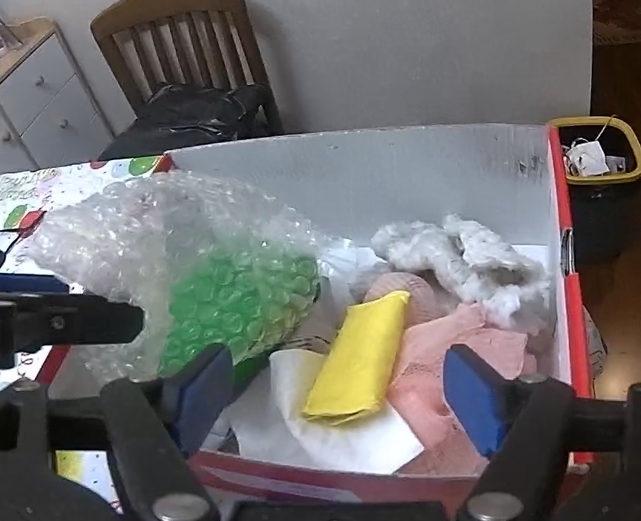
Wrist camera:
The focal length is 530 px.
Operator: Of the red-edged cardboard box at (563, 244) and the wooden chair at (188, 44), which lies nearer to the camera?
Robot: The red-edged cardboard box.
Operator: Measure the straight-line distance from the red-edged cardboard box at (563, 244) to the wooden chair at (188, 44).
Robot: ~115.1 centimeters.
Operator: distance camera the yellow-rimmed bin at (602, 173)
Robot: ~107.8 centimeters.
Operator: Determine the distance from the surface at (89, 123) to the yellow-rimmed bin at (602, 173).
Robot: ~131.8 centimeters.
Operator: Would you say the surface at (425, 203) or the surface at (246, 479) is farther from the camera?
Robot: The surface at (425, 203).
